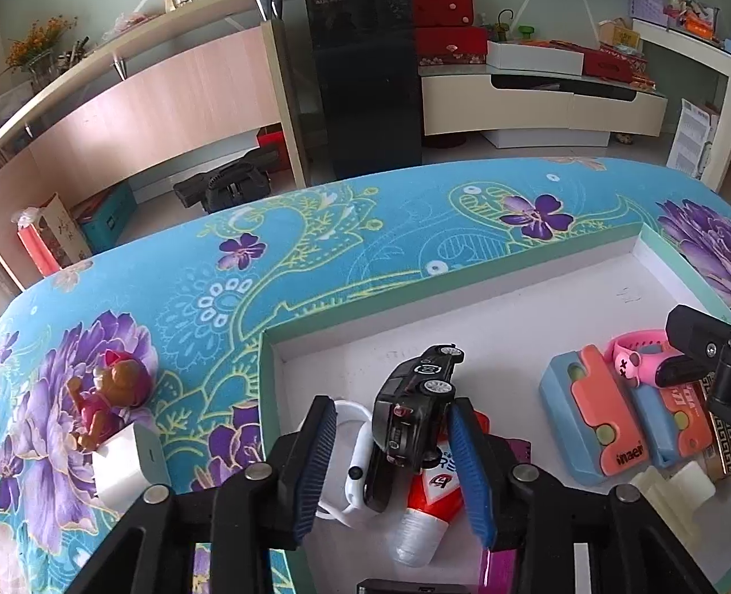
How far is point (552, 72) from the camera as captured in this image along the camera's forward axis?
1.04m

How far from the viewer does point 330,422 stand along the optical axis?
106 mm

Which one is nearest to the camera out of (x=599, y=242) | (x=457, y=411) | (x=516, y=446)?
(x=457, y=411)

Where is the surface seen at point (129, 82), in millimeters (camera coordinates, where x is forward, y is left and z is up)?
(903, 889, 801)

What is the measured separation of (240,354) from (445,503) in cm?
15.3

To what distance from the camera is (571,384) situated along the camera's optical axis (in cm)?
14.8

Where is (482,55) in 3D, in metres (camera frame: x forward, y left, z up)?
(1.091, -0.441, 0.963)

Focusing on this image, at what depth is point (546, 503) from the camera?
6.0 centimetres

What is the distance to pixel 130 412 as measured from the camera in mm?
196

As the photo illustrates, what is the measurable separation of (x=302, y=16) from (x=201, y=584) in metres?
1.45

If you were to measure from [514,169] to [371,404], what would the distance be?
272 millimetres

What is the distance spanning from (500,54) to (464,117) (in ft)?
0.99

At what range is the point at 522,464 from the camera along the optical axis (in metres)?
0.07

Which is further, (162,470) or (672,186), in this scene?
(672,186)

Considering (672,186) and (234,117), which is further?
(234,117)

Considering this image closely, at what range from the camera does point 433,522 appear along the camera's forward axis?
117 millimetres

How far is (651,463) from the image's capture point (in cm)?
11.8

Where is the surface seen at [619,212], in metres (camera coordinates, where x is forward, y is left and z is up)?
(0.258, -0.233, 0.082)

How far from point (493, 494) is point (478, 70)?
1370 mm

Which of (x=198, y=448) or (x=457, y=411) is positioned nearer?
(x=457, y=411)

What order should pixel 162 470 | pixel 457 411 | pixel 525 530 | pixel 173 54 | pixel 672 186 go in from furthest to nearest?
1. pixel 173 54
2. pixel 672 186
3. pixel 162 470
4. pixel 457 411
5. pixel 525 530

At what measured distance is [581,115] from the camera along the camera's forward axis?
3.705 ft

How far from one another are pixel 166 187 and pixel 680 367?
1.78m
